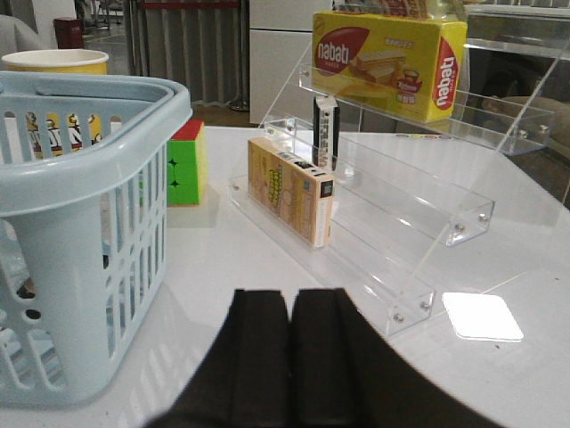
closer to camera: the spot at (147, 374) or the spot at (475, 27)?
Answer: the spot at (147, 374)
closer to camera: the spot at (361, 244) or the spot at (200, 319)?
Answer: the spot at (200, 319)
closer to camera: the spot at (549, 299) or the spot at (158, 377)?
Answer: the spot at (158, 377)
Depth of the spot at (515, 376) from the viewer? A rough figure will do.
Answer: roughly 13 inches
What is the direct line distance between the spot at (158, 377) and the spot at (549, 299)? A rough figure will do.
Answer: roughly 14 inches
